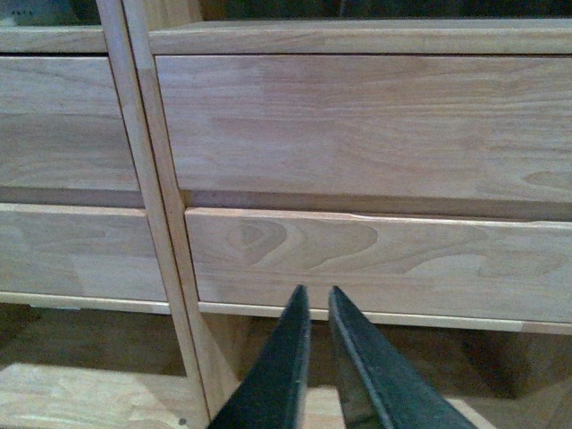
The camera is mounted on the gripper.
Query: How far into the scene is pixel x=438, y=92, counting from the camera, in centimetres? Return JSON.
Result: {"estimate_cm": 31.4}
Query: Which one's further back, pixel x=216, y=147 or pixel x=237, y=288? Return JSON.
Result: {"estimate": "pixel x=237, y=288"}
Query: Compute the depth of pixel x=564, y=141 in camera coordinates. Report lengths in centimetres. Return JSON.
Result: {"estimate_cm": 32.8}
Query: What's the distance to pixel x=274, y=218 from the camera position, in centimetres? Return JSON.
Result: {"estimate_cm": 40.1}
Query: Looking at this photo, what's the depth of pixel x=80, y=92, in centimetres? Return JSON.
Result: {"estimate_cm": 34.5}
Query: Give me the depth of pixel x=356, y=266. Report lengths in centimetres. Return JSON.
Result: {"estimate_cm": 42.9}
